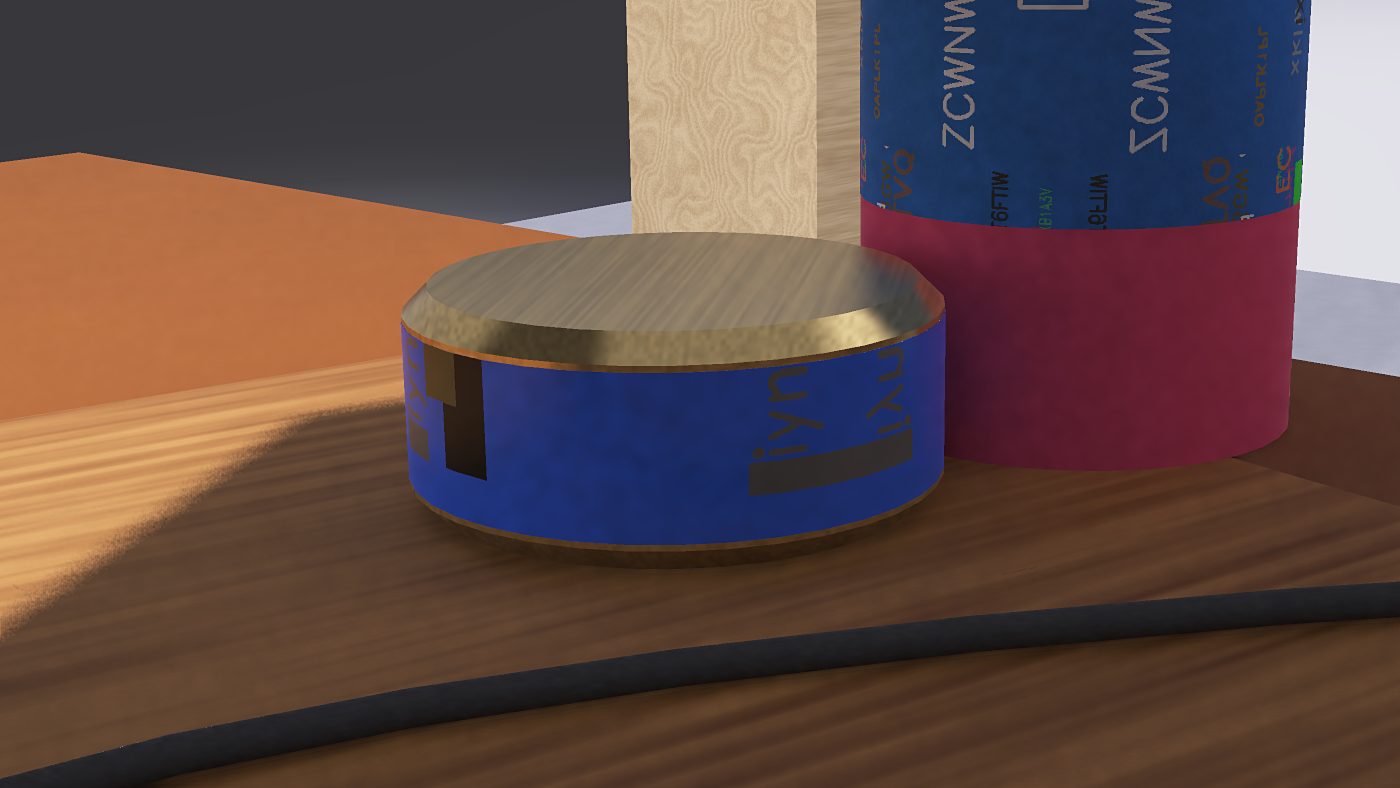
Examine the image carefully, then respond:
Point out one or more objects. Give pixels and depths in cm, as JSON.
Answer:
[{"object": "can", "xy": [674, 397], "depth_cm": 29.5}]

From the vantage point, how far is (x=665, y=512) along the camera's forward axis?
30.0cm

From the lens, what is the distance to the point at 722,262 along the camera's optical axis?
1.130ft

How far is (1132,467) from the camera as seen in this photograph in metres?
0.349

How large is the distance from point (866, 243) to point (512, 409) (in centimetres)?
9.3

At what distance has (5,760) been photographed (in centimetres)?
24.6

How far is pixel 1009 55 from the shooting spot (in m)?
0.336

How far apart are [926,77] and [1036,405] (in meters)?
0.056

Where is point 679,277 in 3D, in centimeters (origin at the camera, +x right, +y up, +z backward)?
(-0.3, 1.8, -33.3)

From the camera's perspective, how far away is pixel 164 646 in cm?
28.0

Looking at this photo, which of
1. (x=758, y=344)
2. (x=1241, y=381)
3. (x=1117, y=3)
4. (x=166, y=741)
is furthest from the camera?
(x=1241, y=381)

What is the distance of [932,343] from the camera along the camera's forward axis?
320 millimetres

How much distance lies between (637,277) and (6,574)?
104mm

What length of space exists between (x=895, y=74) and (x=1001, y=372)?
52 mm

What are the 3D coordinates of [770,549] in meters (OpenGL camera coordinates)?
(0.010, -0.022, -0.305)

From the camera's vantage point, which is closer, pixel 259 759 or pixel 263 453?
pixel 259 759

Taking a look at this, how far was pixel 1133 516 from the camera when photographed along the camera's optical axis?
1.069ft

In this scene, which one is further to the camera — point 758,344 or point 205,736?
point 758,344
